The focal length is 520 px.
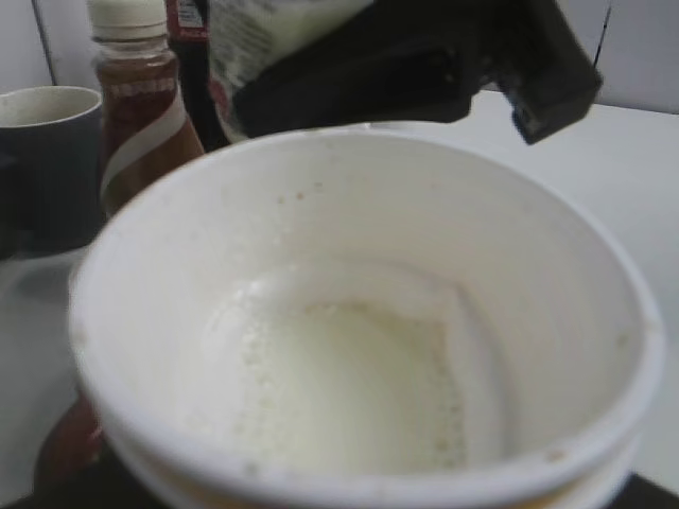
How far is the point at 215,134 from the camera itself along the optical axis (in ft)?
1.300

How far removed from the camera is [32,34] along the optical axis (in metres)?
0.390

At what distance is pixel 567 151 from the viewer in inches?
18.78

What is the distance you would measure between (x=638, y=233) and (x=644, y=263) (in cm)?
3.8

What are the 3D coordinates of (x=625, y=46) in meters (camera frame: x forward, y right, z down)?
(0.566, 0.307, -0.205)

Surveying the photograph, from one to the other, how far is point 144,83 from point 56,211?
13.1cm

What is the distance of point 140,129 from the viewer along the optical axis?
0.782 ft

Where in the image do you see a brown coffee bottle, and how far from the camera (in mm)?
(139, 95), 233 mm

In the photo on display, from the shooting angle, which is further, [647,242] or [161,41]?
[647,242]

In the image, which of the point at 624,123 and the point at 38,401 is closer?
the point at 38,401

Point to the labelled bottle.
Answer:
(266, 44)

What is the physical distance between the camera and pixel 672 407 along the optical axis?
0.234 m

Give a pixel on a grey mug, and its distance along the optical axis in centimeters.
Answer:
[42, 148], 30.0 centimeters

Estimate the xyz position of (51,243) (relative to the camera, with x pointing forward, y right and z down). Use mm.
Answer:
(328, -180, 4)

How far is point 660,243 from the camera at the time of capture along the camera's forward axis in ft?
1.140

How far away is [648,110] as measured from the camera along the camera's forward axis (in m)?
0.571

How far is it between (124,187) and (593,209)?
318mm

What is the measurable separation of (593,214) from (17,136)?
37.5 centimetres

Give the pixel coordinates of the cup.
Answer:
(361, 330)

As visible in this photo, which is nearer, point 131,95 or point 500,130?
point 131,95

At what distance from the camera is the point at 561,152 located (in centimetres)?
47.5
